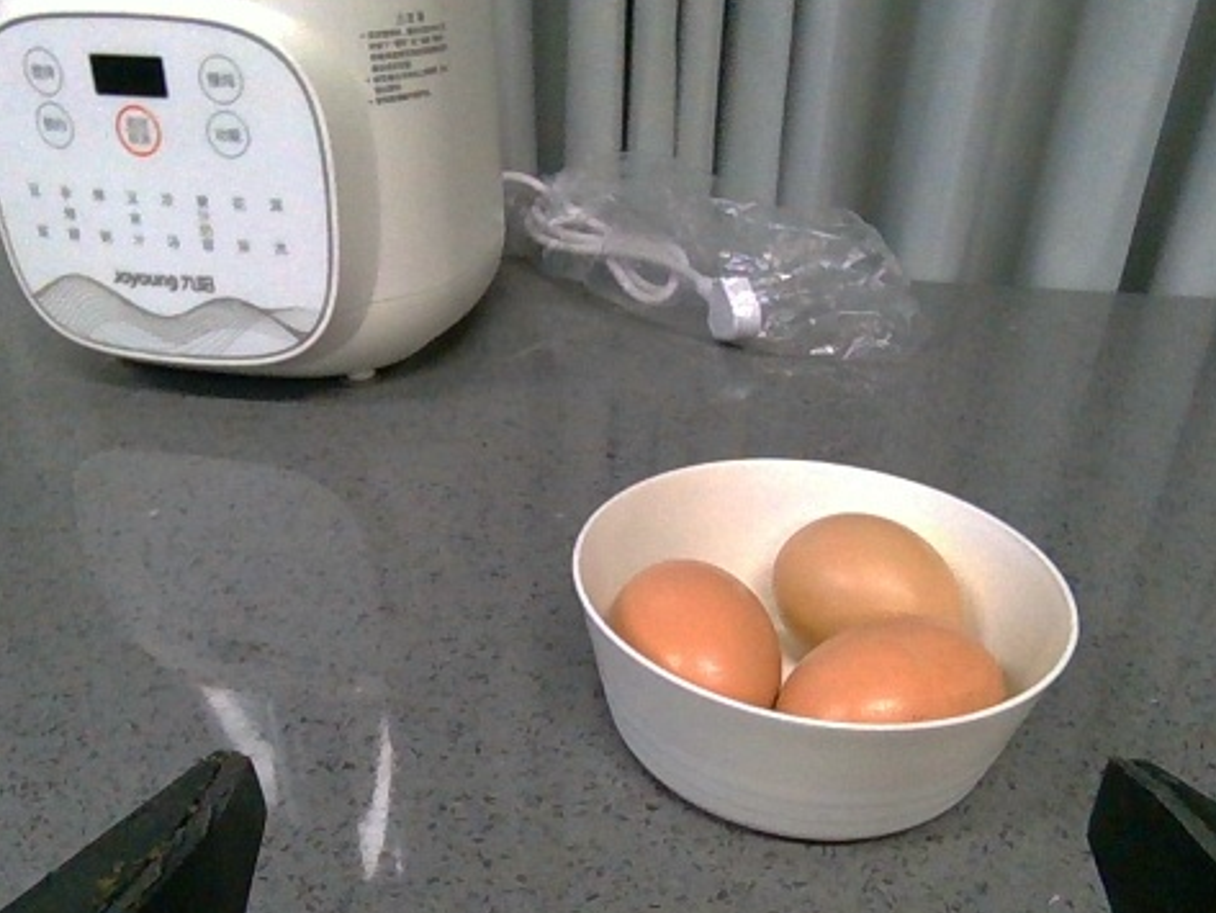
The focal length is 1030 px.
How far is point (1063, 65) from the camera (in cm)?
59.8
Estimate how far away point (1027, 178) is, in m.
0.63
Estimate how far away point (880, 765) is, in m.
0.21
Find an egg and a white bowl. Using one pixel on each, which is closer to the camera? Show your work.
Egg: pixel (685, 613), depth ≈ 24.3 cm
White bowl: pixel (775, 772), depth ≈ 21.4 cm
Compare the depths: 21.4 < 24.3
Closer to the camera: white bowl
